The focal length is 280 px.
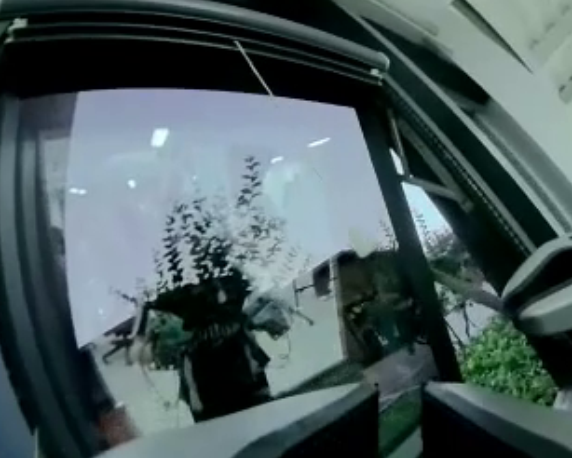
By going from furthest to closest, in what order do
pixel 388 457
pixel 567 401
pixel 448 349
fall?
pixel 448 349 → pixel 388 457 → pixel 567 401

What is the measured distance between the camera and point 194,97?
0.487m

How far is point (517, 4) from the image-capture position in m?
1.388

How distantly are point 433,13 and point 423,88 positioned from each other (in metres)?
1.191

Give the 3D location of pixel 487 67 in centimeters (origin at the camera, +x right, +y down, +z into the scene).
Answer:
(89.2, -82.0, 101.6)

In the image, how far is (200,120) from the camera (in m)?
0.488

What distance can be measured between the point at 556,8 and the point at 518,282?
3201 mm

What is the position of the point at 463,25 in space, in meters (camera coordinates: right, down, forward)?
(0.807, -1.100, 1.082)

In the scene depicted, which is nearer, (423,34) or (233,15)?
(233,15)

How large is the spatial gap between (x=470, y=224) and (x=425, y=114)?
0.245m

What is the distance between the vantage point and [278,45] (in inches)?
18.02

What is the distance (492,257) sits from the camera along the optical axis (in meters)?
0.418

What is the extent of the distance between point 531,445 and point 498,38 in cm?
259.2

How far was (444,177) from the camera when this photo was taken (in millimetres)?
469

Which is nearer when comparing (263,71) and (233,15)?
(233,15)

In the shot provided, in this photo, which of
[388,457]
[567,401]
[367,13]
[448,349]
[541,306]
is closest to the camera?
[541,306]

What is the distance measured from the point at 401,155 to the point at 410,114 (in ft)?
0.312

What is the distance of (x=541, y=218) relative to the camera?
33.9cm

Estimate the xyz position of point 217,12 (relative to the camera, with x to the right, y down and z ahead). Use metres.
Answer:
(-0.129, -0.327, 0.401)

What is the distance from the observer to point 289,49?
1.532ft

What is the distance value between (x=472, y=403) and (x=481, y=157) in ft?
1.631

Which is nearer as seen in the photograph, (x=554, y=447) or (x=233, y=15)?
(x=554, y=447)

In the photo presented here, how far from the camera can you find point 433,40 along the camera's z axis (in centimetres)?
113.6
